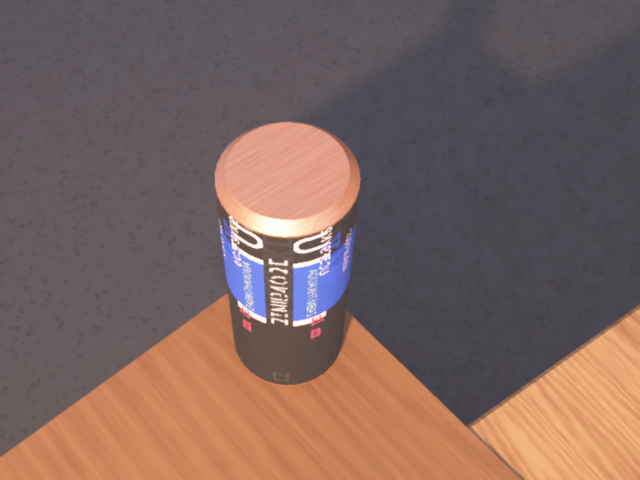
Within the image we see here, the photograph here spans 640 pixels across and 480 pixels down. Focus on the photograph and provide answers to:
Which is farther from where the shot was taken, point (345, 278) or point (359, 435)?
point (359, 435)

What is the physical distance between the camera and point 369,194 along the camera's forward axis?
1.371m

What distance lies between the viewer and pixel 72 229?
4.316 feet

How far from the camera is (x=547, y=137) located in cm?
145.2

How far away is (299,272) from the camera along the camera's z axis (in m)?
0.310

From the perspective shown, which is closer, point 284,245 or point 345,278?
point 284,245

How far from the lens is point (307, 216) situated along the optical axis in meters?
0.289

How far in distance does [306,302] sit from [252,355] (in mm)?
61

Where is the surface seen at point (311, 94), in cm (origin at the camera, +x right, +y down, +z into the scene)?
(-1.5, -26.0, 149.2)

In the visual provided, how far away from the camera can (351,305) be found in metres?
1.254

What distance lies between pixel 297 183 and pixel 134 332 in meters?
0.970

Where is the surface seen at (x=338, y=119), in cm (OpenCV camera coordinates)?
(3.2, -21.1, 146.1)

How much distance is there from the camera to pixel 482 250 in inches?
51.82

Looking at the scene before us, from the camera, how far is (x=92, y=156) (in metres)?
1.399

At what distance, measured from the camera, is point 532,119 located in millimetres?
1474

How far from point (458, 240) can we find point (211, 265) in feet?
1.283

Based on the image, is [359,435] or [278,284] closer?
[278,284]

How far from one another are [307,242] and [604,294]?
1.080 meters

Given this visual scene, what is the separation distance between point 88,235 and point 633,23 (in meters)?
1.102

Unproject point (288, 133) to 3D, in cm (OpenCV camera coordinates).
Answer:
(-1.2, -4.0, 31.0)

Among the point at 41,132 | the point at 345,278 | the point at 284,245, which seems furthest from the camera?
the point at 41,132

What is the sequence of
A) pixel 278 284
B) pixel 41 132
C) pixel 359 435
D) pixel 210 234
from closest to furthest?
pixel 278 284, pixel 359 435, pixel 210 234, pixel 41 132

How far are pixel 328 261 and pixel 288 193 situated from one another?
0.033 meters
